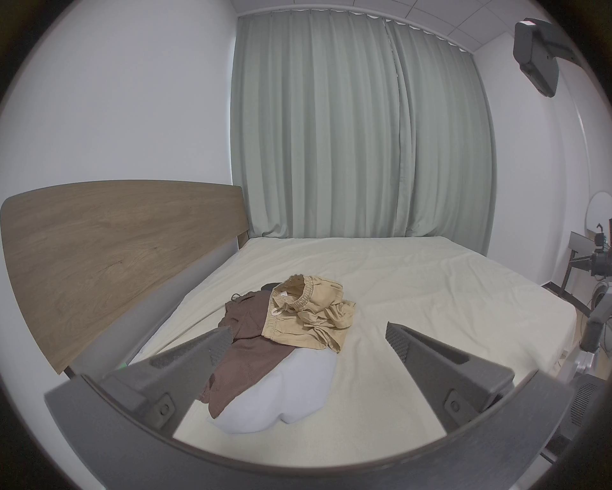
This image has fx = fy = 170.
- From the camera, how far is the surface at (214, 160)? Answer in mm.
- Somewhere near 1005 mm.
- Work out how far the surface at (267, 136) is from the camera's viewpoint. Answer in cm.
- It's 120.0 cm away.
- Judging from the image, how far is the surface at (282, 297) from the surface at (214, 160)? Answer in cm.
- That's roughly 109.3 cm.
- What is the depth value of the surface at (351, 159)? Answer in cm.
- Looks like 128.9 cm.
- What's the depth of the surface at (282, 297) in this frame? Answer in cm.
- Around 48.6 cm.
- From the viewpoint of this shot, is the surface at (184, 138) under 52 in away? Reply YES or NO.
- YES
